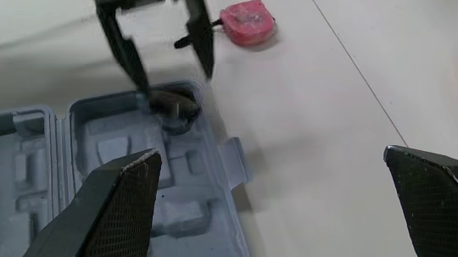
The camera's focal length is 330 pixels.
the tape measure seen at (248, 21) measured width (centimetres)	5.8
